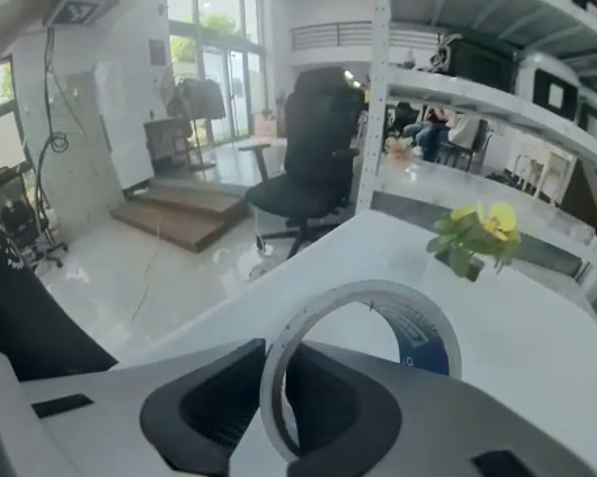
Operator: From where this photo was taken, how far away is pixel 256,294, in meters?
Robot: 0.3
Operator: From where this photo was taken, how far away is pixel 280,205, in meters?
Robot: 1.0
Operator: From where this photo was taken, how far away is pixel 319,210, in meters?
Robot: 0.9
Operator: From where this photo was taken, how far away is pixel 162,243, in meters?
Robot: 1.5
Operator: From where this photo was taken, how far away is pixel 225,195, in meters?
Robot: 1.8
